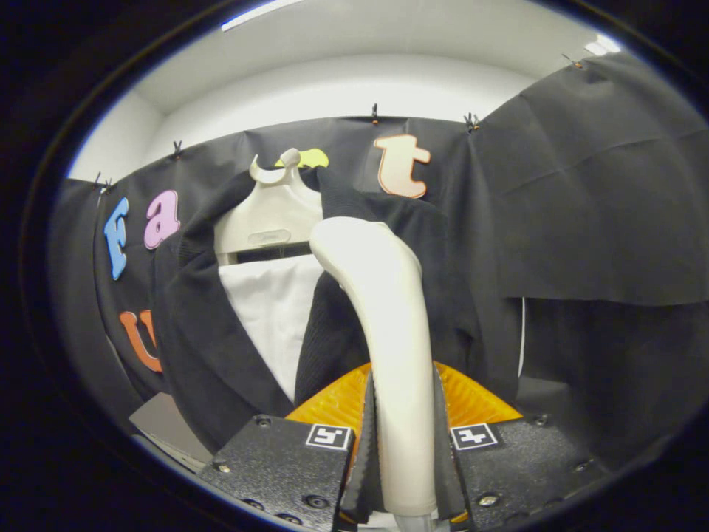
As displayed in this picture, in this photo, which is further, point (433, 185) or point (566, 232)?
point (433, 185)

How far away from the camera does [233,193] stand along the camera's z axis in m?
0.258

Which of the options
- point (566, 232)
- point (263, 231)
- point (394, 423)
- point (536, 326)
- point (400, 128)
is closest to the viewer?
point (394, 423)

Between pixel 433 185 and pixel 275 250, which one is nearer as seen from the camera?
pixel 275 250

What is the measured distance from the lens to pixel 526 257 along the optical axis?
0.547m

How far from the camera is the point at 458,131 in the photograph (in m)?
0.781

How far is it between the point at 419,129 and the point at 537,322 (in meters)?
0.951

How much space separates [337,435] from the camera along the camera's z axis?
0.063 m

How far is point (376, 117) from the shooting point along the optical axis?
75.4 cm

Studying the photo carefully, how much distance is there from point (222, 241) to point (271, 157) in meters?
0.587

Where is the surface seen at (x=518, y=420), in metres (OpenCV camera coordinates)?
(0.056, 0.068, 0.053)

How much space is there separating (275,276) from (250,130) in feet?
2.601

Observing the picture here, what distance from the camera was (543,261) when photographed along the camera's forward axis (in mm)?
474

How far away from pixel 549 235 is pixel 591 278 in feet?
0.590

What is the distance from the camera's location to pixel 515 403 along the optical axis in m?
0.616

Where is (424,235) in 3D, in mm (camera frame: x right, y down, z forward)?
(73, -38, 243)

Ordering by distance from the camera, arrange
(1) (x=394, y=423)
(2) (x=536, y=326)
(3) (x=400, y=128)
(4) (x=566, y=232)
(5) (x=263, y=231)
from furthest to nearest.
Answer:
1. (3) (x=400, y=128)
2. (2) (x=536, y=326)
3. (4) (x=566, y=232)
4. (5) (x=263, y=231)
5. (1) (x=394, y=423)

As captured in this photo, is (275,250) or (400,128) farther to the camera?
(400,128)

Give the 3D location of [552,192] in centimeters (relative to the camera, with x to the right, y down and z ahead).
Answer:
(47.8, -22.2, 41.3)

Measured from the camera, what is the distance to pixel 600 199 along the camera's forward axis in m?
0.261

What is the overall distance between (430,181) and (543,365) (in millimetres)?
883

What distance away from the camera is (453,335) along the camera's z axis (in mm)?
214

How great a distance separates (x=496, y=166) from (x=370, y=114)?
53.6 centimetres
